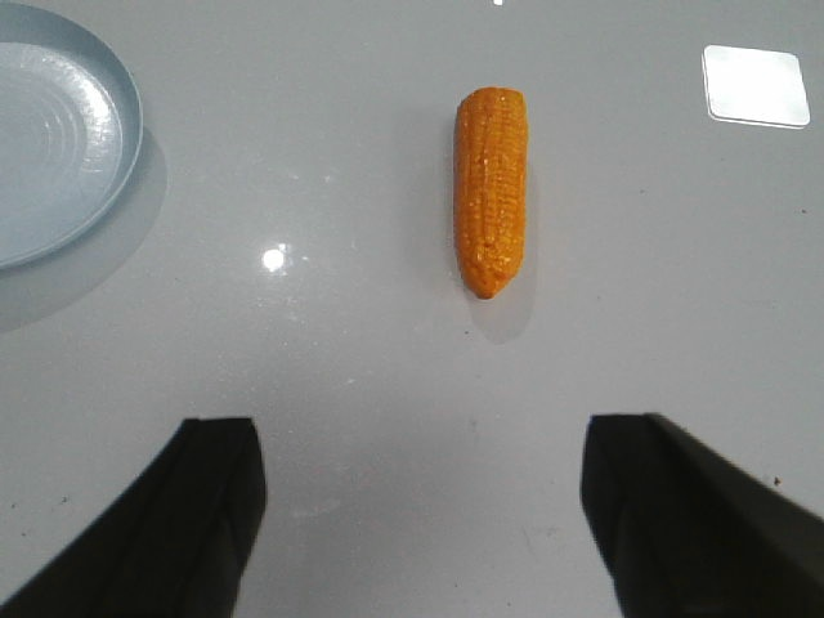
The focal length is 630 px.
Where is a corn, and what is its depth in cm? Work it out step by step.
Pixel: (492, 187)
Endpoints: (454, 192), (526, 194)
Apparent span = sqrt((526 - 454)**2 + (194 - 192)**2) = 72 px
Real span ~ 4.0 cm
Distance = focal length * real span / apparent span = 630 * 4.0 / 72 = 35.0 cm
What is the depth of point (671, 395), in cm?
33.5
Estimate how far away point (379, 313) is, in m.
0.353
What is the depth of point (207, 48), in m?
0.447
